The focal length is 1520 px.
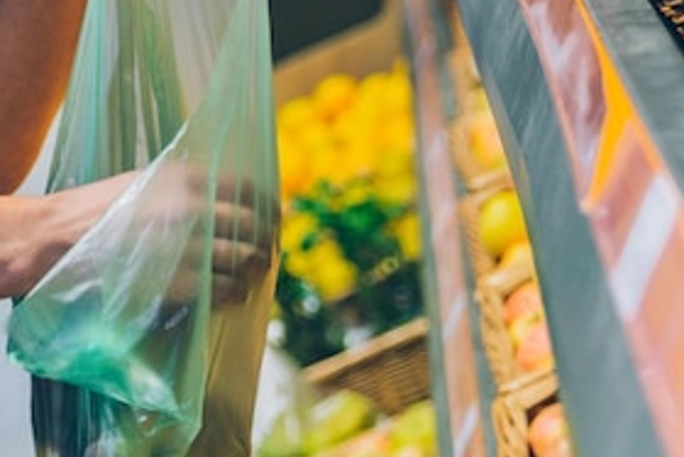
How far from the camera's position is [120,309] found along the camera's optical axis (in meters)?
1.31

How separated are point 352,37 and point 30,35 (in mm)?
2474

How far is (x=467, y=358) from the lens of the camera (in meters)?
1.85

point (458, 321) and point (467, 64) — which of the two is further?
point (467, 64)

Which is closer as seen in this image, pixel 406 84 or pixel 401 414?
pixel 401 414

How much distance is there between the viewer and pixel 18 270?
4.07 feet

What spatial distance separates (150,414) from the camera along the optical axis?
1.42 meters

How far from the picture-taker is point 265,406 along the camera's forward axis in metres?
2.97

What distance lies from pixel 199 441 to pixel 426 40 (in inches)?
65.2

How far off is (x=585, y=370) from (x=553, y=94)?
8.3 inches

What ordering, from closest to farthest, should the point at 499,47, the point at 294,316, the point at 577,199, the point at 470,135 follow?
the point at 577,199 → the point at 499,47 → the point at 470,135 → the point at 294,316

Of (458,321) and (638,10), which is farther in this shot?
(458,321)

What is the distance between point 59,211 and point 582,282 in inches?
25.1

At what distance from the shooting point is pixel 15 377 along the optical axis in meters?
3.63

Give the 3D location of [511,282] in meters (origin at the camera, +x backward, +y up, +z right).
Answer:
(-1.88, -0.06, 0.21)

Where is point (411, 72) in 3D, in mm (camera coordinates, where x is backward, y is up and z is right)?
(-3078, 316, 141)

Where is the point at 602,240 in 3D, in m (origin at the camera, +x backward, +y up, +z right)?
(-0.72, -0.01, 0.12)

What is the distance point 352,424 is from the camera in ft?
8.68

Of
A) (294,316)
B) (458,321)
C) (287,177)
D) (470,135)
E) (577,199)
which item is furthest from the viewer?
(287,177)

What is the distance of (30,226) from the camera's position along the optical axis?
1251mm

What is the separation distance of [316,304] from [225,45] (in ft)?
5.18

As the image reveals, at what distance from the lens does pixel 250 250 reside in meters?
1.39

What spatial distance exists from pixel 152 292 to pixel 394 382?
150 cm
